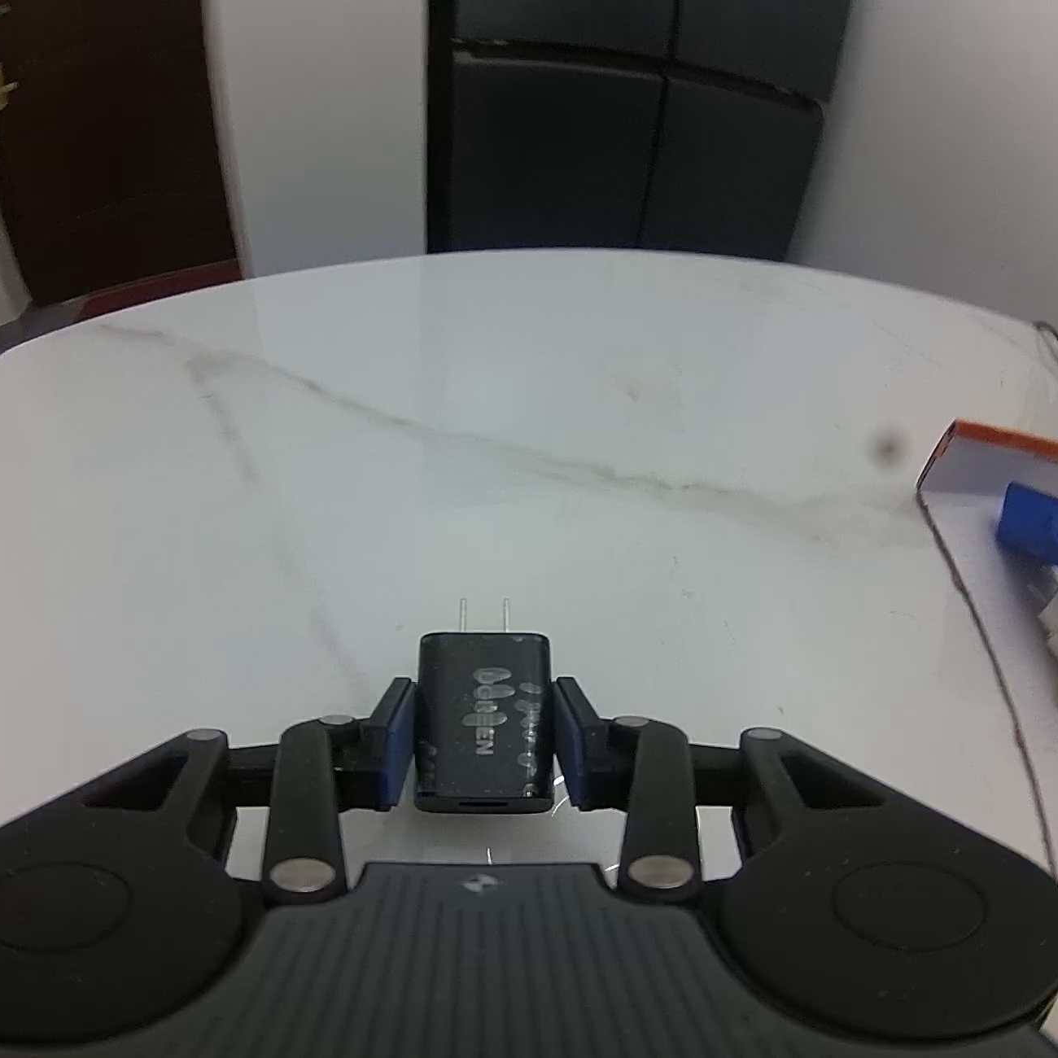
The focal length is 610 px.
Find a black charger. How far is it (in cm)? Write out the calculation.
Position in the image: (484, 714)
Edge pixels: (484, 632), (484, 812)
Span in pixels = 812 - 632 = 180 px
Real span ≈ 4.4 cm
Depth = focal length · real span / span in pixels = 610 · 4.4 / 180 = 14.9 cm
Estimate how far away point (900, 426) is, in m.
0.298
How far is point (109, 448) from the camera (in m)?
0.254
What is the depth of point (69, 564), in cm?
21.3
